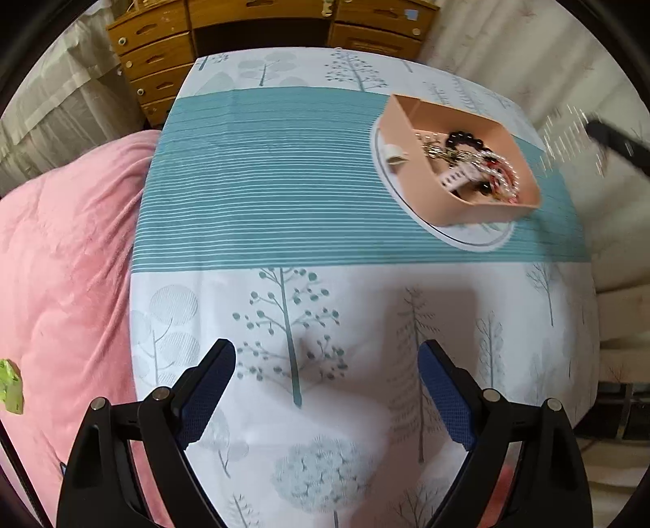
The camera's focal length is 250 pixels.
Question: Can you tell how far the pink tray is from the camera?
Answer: The camera's distance to the pink tray comes out to 0.189m.

